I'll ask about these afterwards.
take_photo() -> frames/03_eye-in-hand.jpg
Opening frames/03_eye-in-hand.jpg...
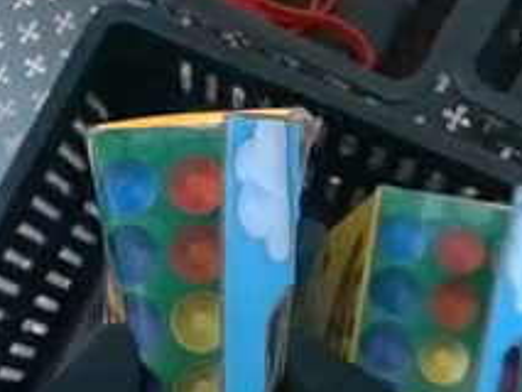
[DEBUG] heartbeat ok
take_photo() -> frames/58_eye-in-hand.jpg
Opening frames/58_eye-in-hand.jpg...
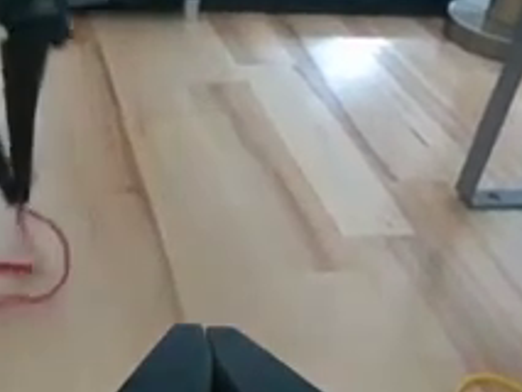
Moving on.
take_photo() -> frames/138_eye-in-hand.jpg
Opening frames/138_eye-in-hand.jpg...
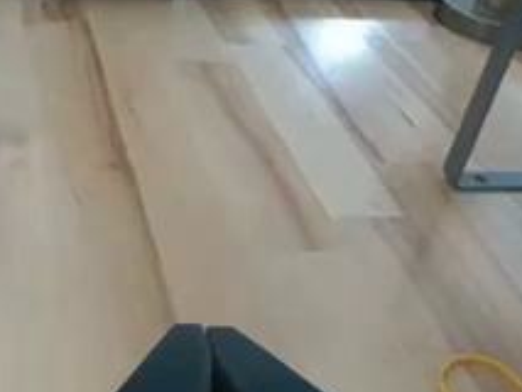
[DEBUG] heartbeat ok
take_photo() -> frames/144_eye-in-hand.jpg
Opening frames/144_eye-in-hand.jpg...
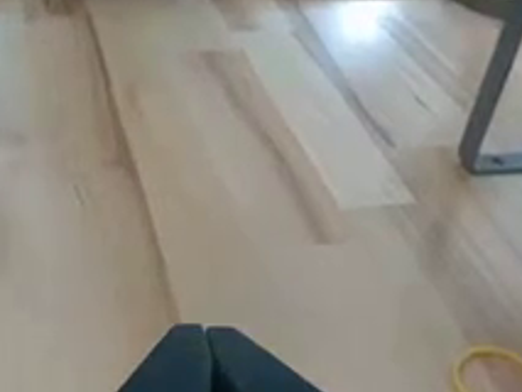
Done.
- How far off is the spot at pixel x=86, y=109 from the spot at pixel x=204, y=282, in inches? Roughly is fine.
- ~6 in
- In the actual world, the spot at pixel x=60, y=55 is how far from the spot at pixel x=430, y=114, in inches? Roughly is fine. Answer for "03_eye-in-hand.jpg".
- ~4 in
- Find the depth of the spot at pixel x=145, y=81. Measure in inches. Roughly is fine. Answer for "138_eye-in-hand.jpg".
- ~20 in
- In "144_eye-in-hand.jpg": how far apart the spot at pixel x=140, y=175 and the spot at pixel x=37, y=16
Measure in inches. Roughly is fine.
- ~8 in
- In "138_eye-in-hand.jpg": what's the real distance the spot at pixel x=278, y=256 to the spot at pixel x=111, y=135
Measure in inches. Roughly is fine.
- ~5 in
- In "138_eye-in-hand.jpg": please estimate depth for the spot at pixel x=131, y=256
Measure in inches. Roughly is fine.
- ~14 in
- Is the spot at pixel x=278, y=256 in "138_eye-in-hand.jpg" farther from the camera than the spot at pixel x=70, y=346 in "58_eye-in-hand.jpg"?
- Yes
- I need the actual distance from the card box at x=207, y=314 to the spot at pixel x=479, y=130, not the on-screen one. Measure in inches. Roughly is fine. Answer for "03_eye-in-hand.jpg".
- ~4 in
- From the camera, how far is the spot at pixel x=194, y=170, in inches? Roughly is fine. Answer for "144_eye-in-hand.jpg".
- ~16 in
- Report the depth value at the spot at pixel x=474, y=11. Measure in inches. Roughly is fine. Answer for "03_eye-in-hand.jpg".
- ~7 in
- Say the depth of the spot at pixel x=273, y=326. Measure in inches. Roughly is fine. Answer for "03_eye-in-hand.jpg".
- ~3 in
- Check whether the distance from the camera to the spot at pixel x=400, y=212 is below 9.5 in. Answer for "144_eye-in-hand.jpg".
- No
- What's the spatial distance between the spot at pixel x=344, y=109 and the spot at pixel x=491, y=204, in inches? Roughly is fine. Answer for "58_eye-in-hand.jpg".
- ~5 in
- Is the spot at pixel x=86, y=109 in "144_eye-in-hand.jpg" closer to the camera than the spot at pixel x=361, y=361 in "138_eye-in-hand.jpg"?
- No
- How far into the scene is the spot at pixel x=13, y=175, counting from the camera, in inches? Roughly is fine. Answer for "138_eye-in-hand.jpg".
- ~15 in
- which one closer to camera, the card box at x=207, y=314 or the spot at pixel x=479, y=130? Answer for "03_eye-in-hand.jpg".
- The card box at x=207, y=314
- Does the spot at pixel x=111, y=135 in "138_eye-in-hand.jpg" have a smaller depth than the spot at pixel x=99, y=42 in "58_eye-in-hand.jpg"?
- Yes
